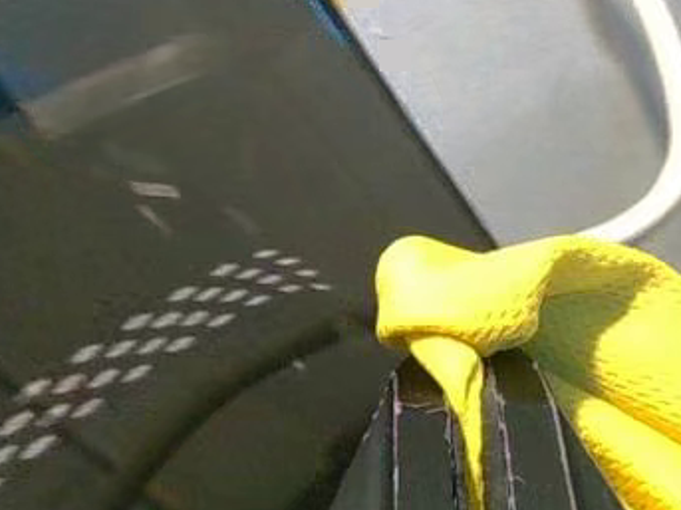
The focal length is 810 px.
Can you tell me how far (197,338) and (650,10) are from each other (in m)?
0.354

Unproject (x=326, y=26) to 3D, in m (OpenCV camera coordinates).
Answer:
(-0.006, -0.100, 0.357)

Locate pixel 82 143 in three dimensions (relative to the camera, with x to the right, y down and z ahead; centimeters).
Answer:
(-9.9, -4.2, 31.1)

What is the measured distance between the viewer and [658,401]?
0.106m

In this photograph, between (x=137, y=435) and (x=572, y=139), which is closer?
(x=137, y=435)

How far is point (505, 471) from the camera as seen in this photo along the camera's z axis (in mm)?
82

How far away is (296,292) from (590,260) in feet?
0.841

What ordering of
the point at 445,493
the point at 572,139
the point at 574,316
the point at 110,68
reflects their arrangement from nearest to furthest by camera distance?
1. the point at 445,493
2. the point at 574,316
3. the point at 110,68
4. the point at 572,139

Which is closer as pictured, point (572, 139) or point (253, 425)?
point (253, 425)

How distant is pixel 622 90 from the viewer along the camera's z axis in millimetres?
635

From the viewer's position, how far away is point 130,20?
321 mm

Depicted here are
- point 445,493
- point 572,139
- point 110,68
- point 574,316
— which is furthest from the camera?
point 572,139

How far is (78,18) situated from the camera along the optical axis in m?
0.312

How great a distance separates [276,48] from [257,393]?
14.8 centimetres

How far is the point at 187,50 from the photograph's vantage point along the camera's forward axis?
0.330 meters

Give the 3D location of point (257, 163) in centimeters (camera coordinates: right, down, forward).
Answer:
(-3.5, -3.8, 34.3)

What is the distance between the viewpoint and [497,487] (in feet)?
0.266

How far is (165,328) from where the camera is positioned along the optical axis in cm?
32.9

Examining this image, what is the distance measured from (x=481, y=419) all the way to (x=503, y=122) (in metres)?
0.521

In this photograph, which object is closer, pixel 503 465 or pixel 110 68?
pixel 503 465

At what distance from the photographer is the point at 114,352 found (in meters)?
0.319

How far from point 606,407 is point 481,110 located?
49.2cm

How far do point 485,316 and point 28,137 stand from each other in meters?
0.248
